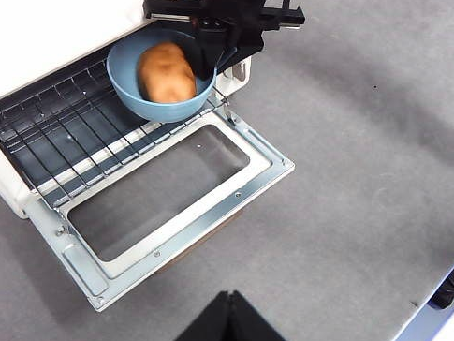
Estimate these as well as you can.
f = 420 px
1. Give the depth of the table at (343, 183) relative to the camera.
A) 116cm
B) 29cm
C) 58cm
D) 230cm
C)
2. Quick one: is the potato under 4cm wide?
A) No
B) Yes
A)
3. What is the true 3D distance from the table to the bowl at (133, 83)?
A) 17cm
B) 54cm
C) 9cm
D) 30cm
D)
